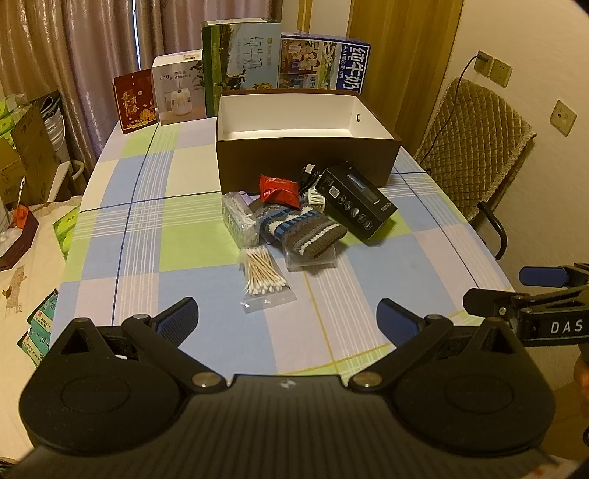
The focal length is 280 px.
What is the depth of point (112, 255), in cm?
39.7
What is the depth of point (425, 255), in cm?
44.3
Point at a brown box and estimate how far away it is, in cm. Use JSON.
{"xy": [260, 140], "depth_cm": 43.2}
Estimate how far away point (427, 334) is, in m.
0.078
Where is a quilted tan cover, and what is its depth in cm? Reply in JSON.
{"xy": [473, 157], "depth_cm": 83.1}
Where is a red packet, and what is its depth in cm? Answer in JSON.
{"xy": [275, 190], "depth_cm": 41.7}
